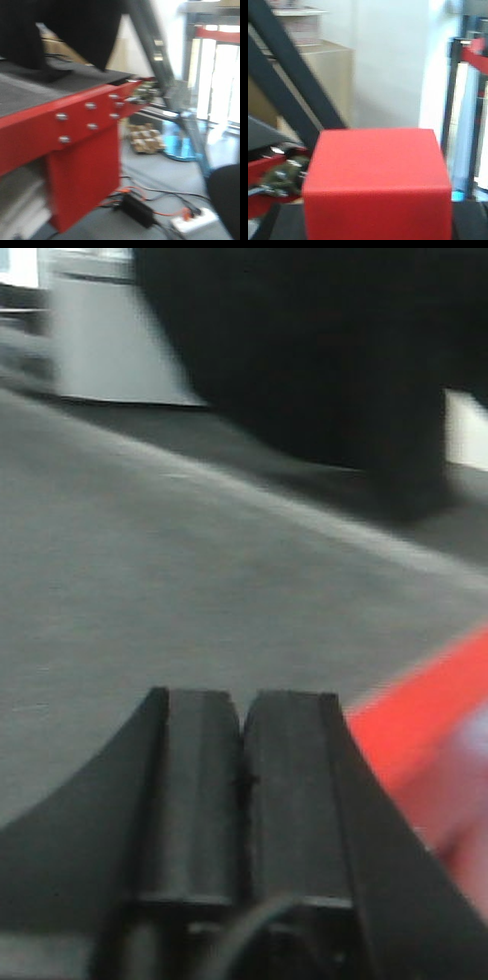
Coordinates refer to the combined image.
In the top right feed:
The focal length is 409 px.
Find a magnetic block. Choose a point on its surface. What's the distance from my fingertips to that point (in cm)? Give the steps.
Where the fingertips would meet: at (375, 219), depth ≈ 12.0 cm
Magnetic block: at (377, 215), depth ≈ 9.1 cm
Forward = object depth - fingertip depth = 9.1 - 12.0 = -2.9 cm
Right of the fingertips ≈ 0.1 cm
Down from the fingertips ≈ -0.8 cm
Distance = √(forward² + right² + down²) = √((-2.9)² + 0.1² + (-0.8)²) = 3.0 cm
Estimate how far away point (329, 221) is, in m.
0.090
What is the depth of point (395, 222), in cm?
9.2
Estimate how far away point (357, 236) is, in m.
0.093
